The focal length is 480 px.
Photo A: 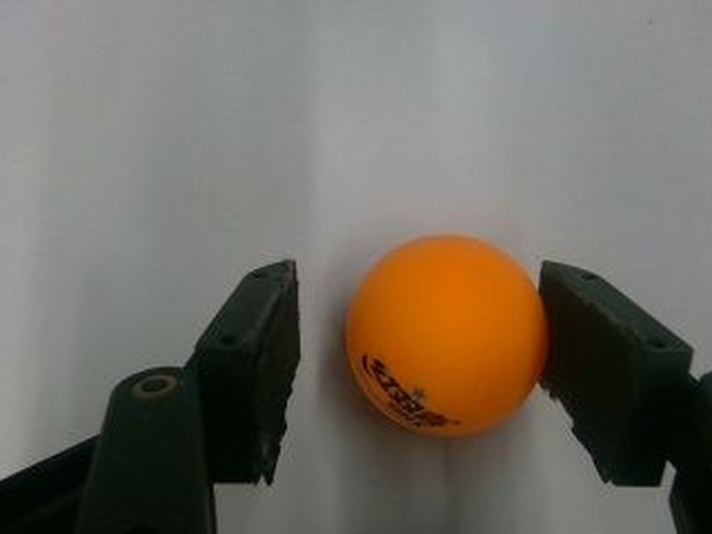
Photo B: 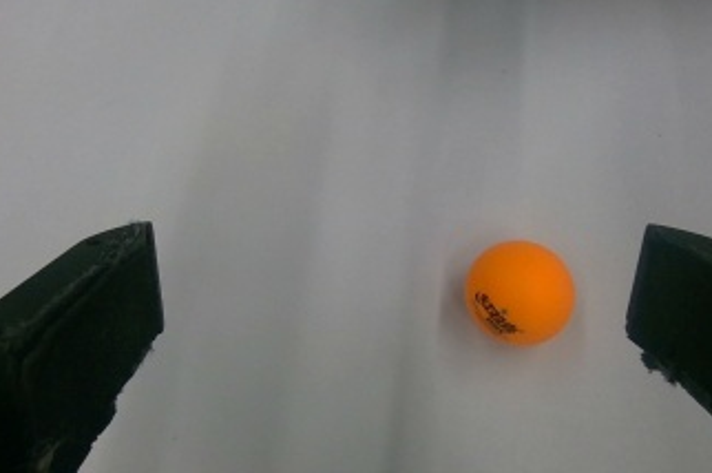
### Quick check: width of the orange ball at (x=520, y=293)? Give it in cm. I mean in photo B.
Around 4.0 cm, I'd say.

